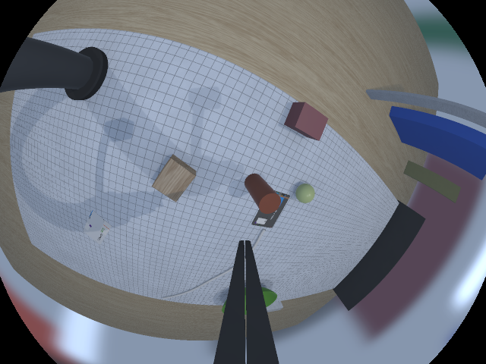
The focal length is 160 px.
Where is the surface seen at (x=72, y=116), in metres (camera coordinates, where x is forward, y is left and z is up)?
(0.148, 0.294, 0.113)

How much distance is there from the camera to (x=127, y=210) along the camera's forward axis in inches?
9.67

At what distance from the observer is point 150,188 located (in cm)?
24.4

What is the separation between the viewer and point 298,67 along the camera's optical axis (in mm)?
835

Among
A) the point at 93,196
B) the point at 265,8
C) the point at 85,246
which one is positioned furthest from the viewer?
the point at 265,8

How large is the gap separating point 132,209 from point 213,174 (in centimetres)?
16.9

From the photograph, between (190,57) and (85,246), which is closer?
(190,57)

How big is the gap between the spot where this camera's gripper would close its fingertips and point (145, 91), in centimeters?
24.1

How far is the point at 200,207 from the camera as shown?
0.283 m

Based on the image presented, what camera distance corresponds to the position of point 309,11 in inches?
25.14

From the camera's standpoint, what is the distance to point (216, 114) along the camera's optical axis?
226 mm

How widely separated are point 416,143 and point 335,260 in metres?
2.096

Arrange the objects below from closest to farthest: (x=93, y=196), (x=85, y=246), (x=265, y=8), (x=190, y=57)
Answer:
(x=190, y=57), (x=93, y=196), (x=85, y=246), (x=265, y=8)

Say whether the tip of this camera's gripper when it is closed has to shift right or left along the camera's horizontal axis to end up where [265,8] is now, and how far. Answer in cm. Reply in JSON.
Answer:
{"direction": "right", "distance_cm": 14.3}

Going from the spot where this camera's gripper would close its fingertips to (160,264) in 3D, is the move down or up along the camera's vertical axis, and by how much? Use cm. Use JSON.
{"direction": "down", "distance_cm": 14.8}

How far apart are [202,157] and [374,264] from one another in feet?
3.230

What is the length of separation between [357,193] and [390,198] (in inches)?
13.20

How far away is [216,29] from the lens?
62.8cm

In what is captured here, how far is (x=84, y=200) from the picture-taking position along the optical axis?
0.689ft

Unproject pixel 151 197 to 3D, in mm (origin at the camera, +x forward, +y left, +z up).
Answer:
(251, 158, -27)

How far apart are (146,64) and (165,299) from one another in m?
0.600

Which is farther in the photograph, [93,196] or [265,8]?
[265,8]

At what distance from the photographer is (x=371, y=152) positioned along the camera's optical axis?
132.6 cm

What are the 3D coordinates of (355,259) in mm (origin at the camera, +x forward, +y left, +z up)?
(637, -589, -403)

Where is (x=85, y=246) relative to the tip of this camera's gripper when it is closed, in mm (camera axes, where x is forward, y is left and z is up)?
(117, 395, -112)

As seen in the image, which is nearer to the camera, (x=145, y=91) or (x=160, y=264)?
(x=145, y=91)

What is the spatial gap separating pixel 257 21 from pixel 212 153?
3.397 ft
